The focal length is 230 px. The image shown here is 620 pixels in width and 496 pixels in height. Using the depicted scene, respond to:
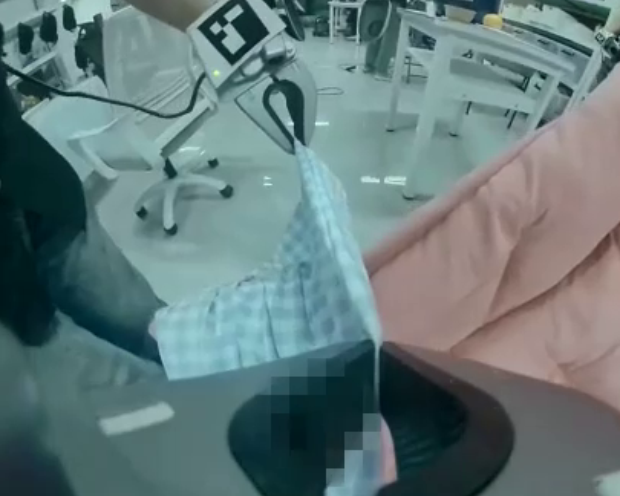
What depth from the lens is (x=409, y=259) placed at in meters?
0.210

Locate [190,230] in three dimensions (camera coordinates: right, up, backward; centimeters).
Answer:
(-57.9, 7.6, -112.3)

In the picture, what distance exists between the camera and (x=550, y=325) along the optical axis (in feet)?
0.626

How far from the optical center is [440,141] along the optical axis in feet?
4.302

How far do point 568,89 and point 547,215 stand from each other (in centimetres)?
264.1

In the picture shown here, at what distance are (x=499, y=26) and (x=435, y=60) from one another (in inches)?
11.58

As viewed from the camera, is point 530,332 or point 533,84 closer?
point 530,332

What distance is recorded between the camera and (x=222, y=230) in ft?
3.592

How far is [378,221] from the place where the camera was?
1004mm

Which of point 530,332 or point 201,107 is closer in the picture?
point 530,332

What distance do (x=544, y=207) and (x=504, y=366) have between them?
0.785ft

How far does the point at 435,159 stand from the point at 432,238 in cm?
129.9

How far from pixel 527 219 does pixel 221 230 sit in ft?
3.698

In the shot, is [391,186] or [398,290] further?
[391,186]

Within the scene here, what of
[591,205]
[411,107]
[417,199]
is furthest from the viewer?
[411,107]

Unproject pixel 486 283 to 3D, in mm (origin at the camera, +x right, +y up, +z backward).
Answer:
(184, -44, -198)

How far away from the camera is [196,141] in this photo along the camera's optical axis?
62.51 inches

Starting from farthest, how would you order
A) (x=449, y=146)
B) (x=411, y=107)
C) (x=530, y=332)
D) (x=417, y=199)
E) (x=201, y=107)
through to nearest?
(x=411, y=107) → (x=449, y=146) → (x=417, y=199) → (x=201, y=107) → (x=530, y=332)

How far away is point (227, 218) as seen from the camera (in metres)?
1.135

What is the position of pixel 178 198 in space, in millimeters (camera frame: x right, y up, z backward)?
(-742, 258, -1265)

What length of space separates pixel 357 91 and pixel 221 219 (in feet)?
5.723

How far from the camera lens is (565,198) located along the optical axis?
0.132 meters

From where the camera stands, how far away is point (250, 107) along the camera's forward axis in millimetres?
248
